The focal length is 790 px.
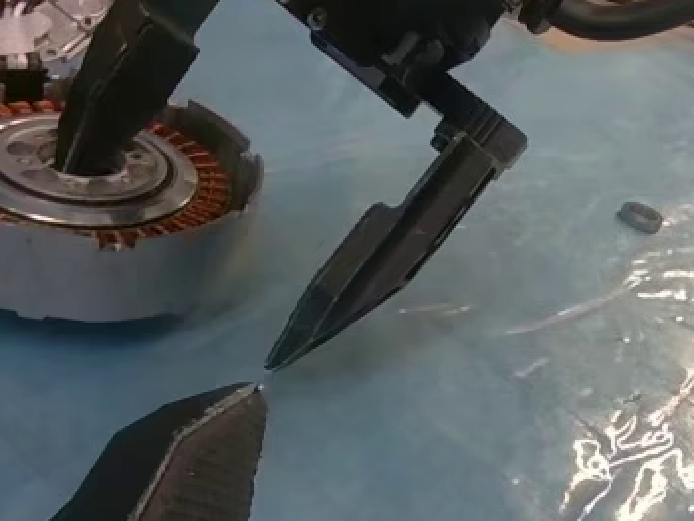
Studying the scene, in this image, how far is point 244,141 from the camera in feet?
0.815

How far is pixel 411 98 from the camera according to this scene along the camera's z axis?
0.655ft

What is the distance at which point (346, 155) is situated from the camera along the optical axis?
1.137ft

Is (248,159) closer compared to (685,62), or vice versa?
(248,159)

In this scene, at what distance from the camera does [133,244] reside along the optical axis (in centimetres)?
20.0

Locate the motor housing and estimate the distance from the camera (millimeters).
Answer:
(58,193), 206 millimeters

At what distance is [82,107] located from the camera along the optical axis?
20.6 cm

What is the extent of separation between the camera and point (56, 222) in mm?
199

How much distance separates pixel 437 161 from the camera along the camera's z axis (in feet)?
0.658

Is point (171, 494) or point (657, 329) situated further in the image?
point (657, 329)

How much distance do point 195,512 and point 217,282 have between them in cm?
15.8

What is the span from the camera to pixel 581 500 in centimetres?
20.4

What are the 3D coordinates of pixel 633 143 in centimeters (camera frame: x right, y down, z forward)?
(17.1, -7.0, 45.4)

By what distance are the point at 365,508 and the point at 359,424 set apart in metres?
0.028

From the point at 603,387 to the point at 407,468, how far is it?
3.40 inches

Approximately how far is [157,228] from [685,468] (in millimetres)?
168

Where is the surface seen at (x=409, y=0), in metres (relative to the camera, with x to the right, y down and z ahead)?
(0.015, -0.060, 0.185)

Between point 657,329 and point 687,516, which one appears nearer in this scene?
point 687,516
